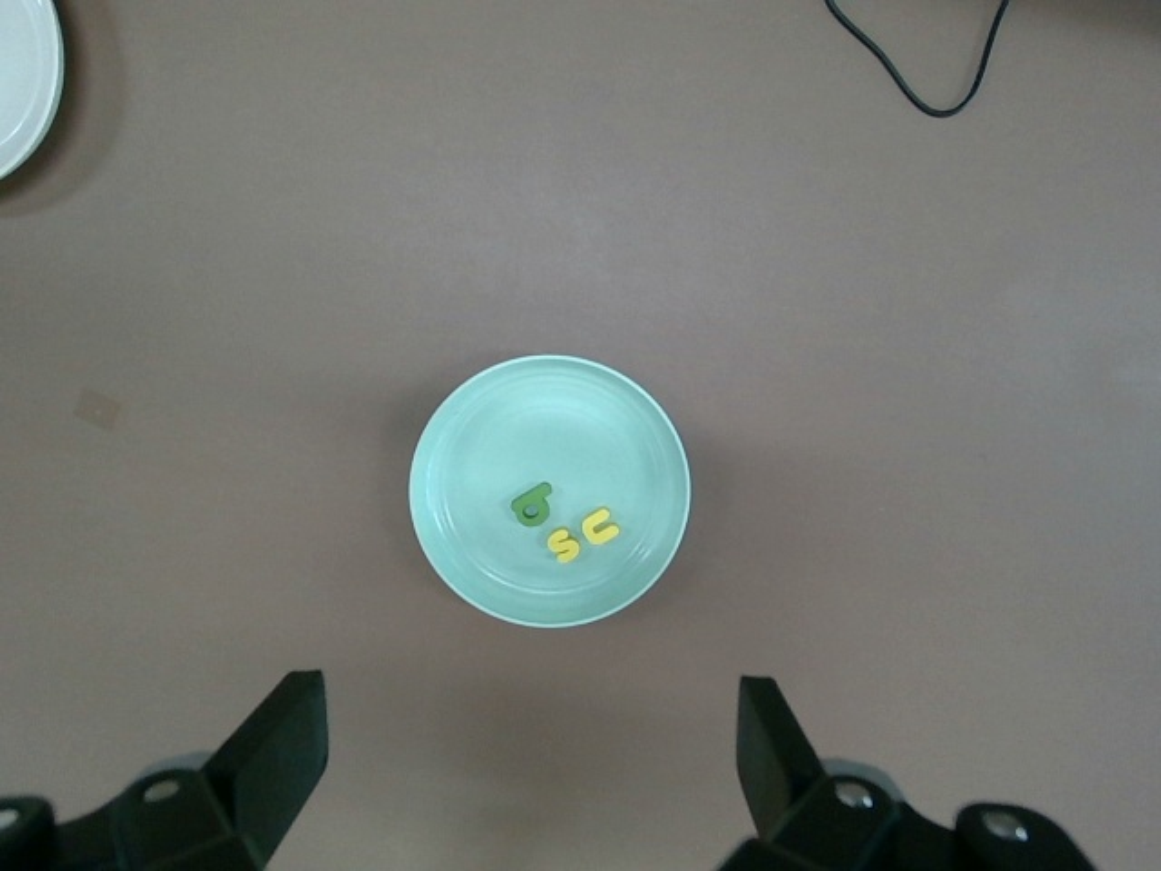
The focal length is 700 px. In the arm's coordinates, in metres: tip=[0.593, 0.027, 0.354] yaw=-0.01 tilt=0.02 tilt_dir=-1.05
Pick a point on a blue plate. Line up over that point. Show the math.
Blue plate: pixel (550, 470)
Where the gripper would land: (559, 453)
Error right in the image ≈ -0.007 m
Error up in the image ≈ -0.013 m
Image right, in the arm's axes = (cos(yaw), sin(yaw)) = (cos(-0.01), sin(-0.01)) = (1.000, -0.010)
Image up, in the arm's axes = (-sin(yaw), cos(yaw)) = (0.010, 1.000)
Move = error right × image right + error up × image up = -0.007 × (1.000, -0.010) + (-0.013) × (0.010, 1.000) = (-0.007, -0.013) m
New position = tip + move = (0.593, 0.027) + (-0.007, -0.013) = (0.586, 0.014) m
Length of the move = √((-0.007)² + (-0.013)²) = 0.015 m
Lined up before the move (within 0.02 m)? 0.015 < 0.02, so yes
